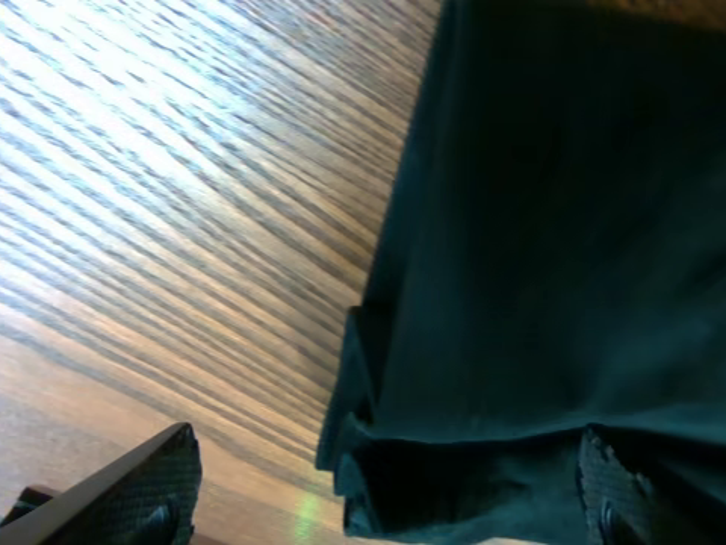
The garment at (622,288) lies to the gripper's right.
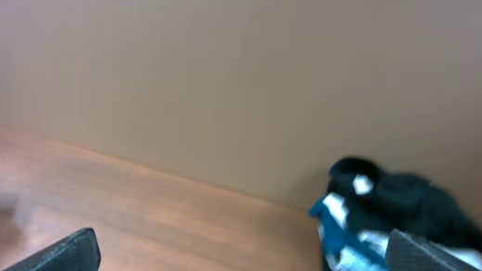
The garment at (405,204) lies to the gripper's right.
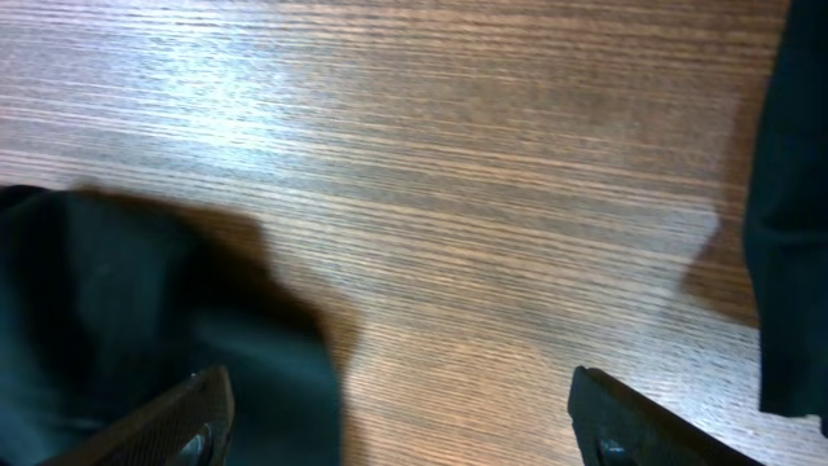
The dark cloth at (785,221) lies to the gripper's right.
